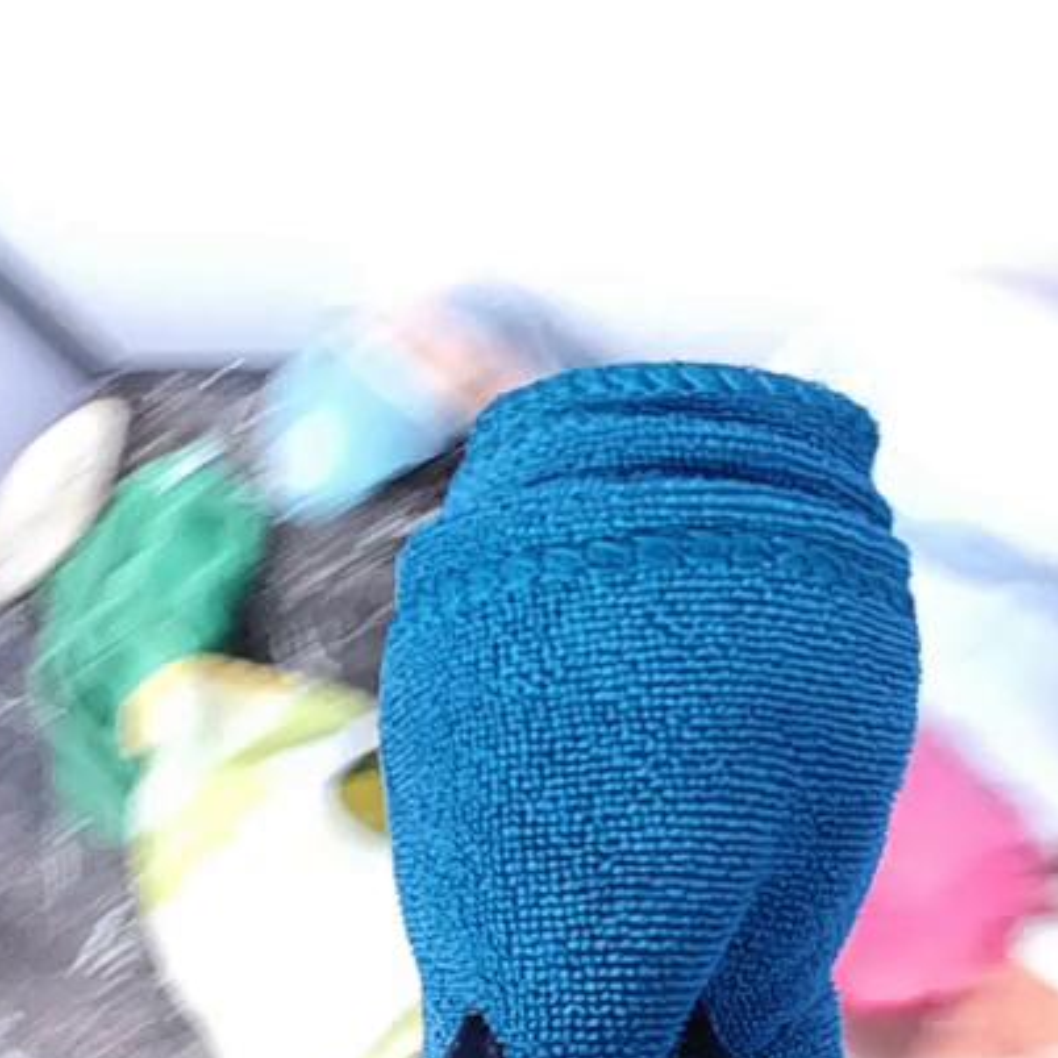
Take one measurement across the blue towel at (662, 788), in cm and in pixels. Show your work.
Actual size ≈ 5.2 cm
Edge pixels: (388, 788), (896, 788)
Size in the image = 896 - 388 = 508 px
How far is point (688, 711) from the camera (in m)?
0.078
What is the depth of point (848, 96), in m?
0.289
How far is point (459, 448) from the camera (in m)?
0.507
